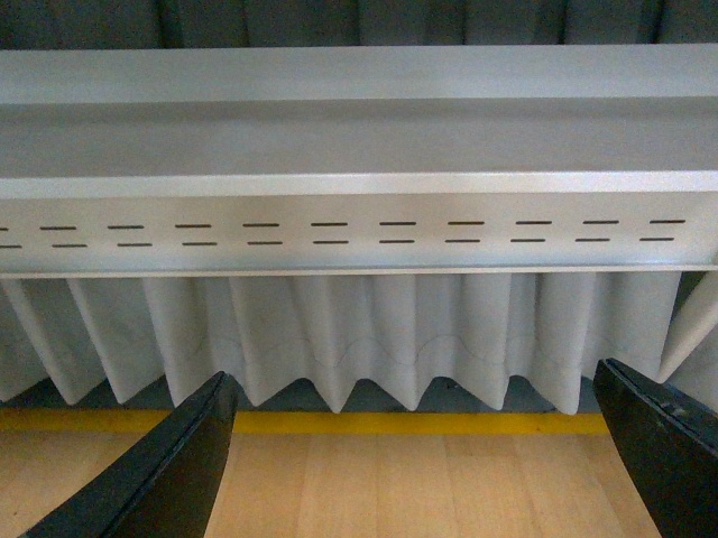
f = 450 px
Operator: Please tell me whether point 21,479 or point 655,439 is farther from the camera.
Robot: point 21,479
Operator: Please tell me whether point 532,411 or point 399,275 is farther from the camera.
Robot: point 532,411
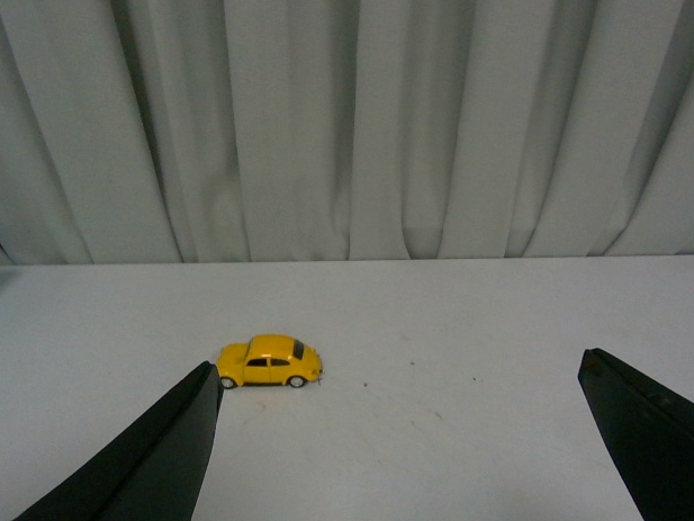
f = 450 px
Operator: Please tell me whether point 289,392 or point 233,104 is farther from the camera.
Robot: point 233,104
Operator: Please tell me whether point 391,366 or point 610,258 is farther from the camera.
Robot: point 610,258
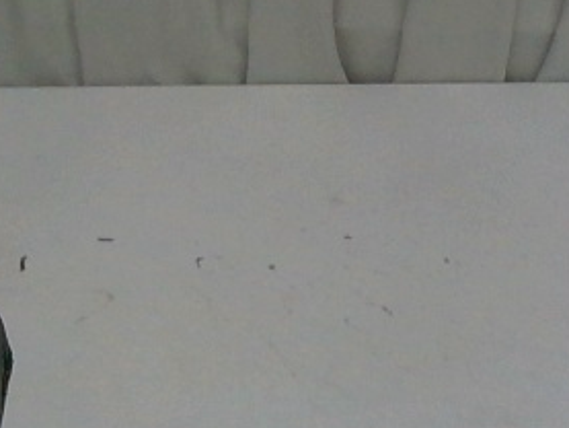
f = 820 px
Operator: Please tell me whether point 198,391 or point 393,208 is farther from the camera.
Robot: point 393,208
Operator: Please tell me whether point 393,126 or point 335,301 is farther from the camera.
Robot: point 393,126
